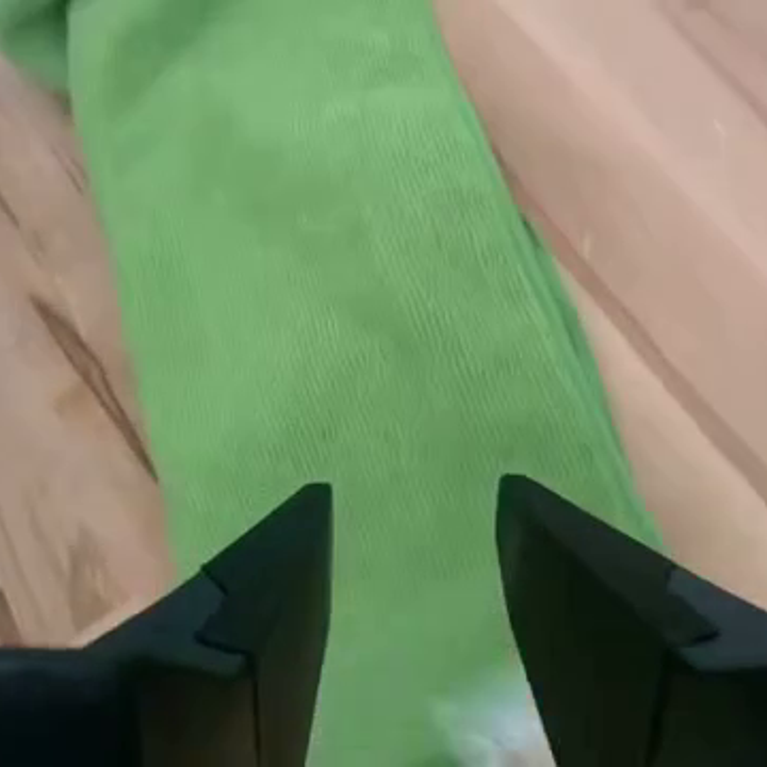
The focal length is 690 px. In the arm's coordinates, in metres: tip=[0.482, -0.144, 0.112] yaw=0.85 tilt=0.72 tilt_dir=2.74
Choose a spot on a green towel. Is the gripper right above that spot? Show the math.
Green towel: pixel (363, 361)
Where the gripper would land: (487, 560)
Offset right in the image: about -0.034 m
Offset up in the image: about 0.062 m
Image right, in the arm's axes = (cos(yaw), sin(yaw)) = (cos(0.85), sin(0.85)) = (0.660, 0.751)
Image up, in the arm's axes = (-sin(yaw), cos(yaw)) = (-0.751, 0.660)
Move = offset right * image right + offset up * image up = -0.034 * (0.660, 0.751) + 0.062 * (-0.751, 0.660) = (-0.069, 0.015) m
New position = tip + move = (0.482, -0.144) + (-0.069, 0.015) = (0.413, -0.129) m
Distance to move = sqrt((-0.069)^2 + 0.015^2) = 0.071 m
Lined up (within 0.02 m)? 0.071 >= 0.02, so no
